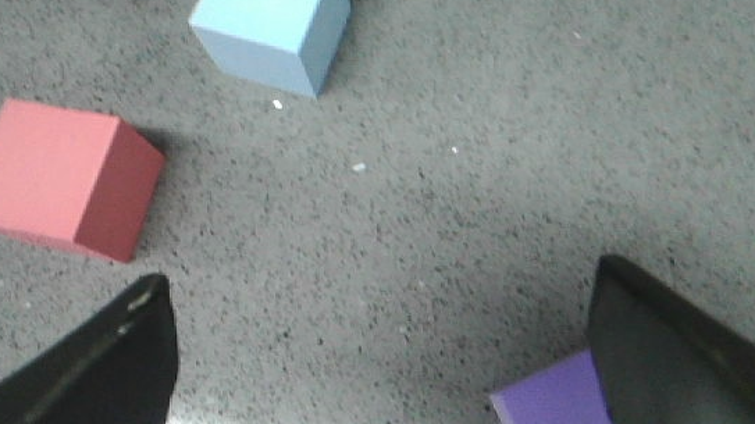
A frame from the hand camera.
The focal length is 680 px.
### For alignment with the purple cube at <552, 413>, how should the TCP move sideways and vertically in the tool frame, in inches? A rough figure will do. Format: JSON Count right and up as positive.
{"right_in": 3, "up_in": -5}

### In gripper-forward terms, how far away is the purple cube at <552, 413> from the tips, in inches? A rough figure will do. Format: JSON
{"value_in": 5}

